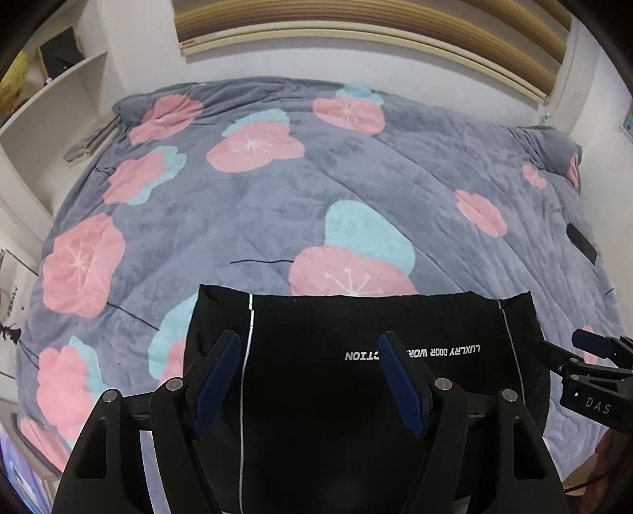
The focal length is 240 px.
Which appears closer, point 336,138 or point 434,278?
point 434,278

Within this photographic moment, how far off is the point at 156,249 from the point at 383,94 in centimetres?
81.9

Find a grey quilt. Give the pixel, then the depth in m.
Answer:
(316, 189), 0.485 m

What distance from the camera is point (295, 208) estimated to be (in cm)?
46.1

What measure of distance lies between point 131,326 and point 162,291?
93 mm

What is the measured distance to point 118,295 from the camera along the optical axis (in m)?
0.37

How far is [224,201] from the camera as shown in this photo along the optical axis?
18.48 inches

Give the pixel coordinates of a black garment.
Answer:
(336,395)

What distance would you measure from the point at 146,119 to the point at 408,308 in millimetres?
1018

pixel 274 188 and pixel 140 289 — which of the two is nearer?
pixel 140 289

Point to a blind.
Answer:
(356, 31)

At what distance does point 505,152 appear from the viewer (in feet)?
1.90

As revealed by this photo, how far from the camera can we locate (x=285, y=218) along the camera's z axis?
0.45 metres

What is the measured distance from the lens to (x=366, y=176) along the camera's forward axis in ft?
1.66

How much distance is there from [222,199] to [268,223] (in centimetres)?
12.3

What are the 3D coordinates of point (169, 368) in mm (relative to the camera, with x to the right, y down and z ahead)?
(-228, 161, 318)

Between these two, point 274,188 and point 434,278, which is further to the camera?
point 274,188

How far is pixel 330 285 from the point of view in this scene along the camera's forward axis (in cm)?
39.4

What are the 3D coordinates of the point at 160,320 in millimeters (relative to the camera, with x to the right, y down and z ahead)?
(-259, 91, 355)

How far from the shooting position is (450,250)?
0.43 metres
